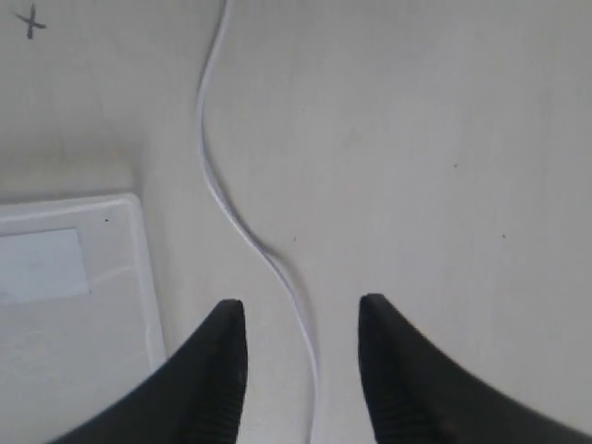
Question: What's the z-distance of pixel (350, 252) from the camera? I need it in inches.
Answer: 7.2 inches, roughly.

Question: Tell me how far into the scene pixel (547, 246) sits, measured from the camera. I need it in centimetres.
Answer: About 19.6 centimetres.

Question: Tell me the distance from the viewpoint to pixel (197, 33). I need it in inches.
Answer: 6.4 inches.

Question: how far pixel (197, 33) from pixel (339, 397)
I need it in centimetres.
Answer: Straight line: 15.5 centimetres.

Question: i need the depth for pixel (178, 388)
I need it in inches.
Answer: Roughly 3.1 inches.

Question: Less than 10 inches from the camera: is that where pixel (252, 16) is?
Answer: yes

